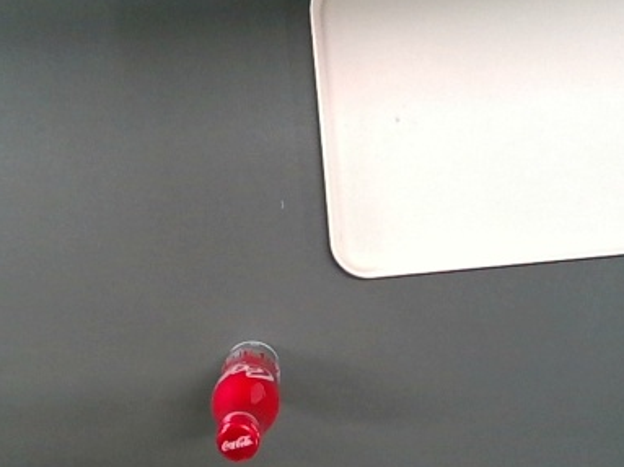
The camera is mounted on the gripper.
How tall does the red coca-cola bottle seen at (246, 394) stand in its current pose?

about 7.0 in

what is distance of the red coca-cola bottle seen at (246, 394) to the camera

about 17.9 in

